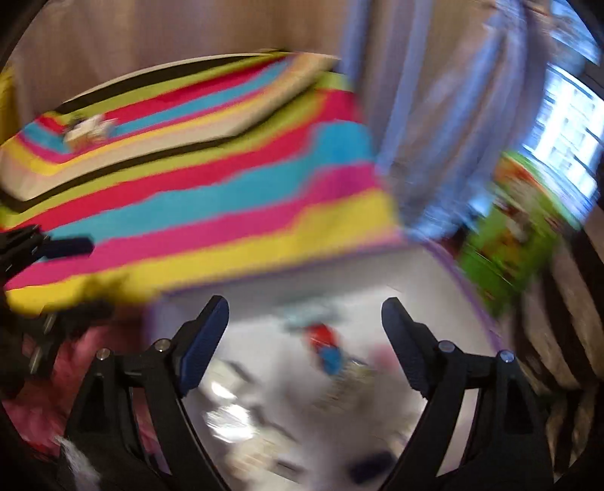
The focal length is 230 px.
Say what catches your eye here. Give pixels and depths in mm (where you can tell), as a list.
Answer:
- green printed box [517, 227]
- striped blanket [208, 181]: 283 mm
- bright window [566, 140]

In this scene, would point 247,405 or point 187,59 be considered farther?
point 187,59

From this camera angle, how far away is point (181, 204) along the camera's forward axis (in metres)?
0.254

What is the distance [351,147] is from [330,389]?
0.298m

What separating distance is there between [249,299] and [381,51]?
23.66 inches

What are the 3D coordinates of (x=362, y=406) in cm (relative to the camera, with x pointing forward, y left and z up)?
(21.3, -6.7, -19.2)

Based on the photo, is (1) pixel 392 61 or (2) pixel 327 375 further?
(1) pixel 392 61

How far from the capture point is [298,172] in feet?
0.916

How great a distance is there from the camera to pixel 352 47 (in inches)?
16.02

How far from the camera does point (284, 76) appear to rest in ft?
1.456

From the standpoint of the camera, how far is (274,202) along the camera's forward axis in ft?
0.857

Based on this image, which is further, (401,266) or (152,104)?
(152,104)

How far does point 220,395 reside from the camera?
7.89 inches

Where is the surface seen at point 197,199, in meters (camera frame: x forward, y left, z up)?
(0.260, 0.130, 0.051)

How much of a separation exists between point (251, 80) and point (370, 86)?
0.308 meters

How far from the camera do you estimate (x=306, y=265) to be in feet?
0.753

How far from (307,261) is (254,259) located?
0.168ft

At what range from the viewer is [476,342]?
0.601 feet
